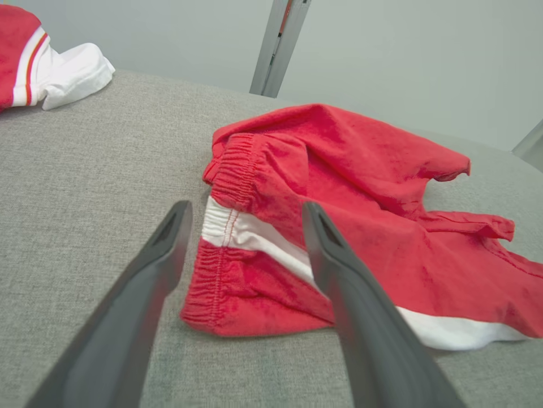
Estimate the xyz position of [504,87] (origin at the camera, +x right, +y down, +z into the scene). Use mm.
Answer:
(689, -345, 859)

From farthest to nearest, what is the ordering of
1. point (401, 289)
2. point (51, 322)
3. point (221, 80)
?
1. point (221, 80)
2. point (401, 289)
3. point (51, 322)

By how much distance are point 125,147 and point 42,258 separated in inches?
4.34

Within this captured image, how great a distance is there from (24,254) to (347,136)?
8.48 inches

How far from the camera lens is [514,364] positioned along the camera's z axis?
0.204 m

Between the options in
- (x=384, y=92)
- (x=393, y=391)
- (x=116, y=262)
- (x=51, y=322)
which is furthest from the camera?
(x=384, y=92)

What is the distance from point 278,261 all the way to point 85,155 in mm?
168

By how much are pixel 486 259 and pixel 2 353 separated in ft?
1.093

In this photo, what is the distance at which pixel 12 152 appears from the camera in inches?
6.95

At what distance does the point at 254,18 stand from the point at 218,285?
24.25 inches

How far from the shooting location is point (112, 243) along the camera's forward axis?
0.158m

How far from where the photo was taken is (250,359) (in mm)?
146

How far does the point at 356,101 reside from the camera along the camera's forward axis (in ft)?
2.556

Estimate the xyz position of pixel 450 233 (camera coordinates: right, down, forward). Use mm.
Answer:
(150, 24, 249)

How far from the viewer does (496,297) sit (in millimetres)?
192

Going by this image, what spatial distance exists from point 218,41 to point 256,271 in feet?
1.942

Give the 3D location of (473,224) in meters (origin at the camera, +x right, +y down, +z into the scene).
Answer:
(0.174, 0.017, 0.257)

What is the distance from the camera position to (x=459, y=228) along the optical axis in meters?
0.254

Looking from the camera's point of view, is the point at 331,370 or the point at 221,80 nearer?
the point at 331,370

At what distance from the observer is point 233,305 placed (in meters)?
0.142

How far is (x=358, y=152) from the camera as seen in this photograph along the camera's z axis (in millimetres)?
205

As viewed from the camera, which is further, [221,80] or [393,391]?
[221,80]

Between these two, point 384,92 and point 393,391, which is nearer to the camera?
point 393,391
